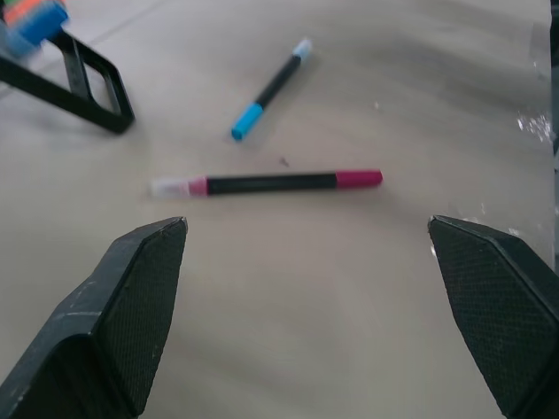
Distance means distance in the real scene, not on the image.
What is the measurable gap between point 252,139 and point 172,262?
0.526ft

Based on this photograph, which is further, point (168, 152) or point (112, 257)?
point (168, 152)

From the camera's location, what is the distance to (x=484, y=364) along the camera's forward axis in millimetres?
75

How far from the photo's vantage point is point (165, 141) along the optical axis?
22.5 centimetres

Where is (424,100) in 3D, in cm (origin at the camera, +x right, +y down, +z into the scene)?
(11.9, -8.9, 28.9)

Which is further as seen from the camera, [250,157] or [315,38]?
[315,38]

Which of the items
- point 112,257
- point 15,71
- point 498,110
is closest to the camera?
point 112,257

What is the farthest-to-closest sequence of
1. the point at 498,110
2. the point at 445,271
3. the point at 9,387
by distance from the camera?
the point at 498,110
the point at 445,271
the point at 9,387

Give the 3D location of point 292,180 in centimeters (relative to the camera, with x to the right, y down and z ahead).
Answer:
(0.8, -1.7, 21.1)

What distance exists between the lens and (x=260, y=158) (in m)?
0.226

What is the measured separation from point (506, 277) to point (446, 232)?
26 mm

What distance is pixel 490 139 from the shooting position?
266mm

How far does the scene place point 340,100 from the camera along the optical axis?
276 millimetres

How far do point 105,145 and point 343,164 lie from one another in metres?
0.150

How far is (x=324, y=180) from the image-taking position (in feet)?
0.702

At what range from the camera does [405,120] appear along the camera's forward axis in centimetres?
26.9

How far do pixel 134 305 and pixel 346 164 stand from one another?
18.6 cm

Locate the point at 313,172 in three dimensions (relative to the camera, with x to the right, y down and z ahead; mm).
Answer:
(21, -23, 222)

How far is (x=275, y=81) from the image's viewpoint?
0.272 m

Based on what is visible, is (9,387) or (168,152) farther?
(168,152)

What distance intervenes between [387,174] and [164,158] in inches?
5.58

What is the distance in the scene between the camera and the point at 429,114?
0.908ft

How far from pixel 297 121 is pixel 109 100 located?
0.133 meters
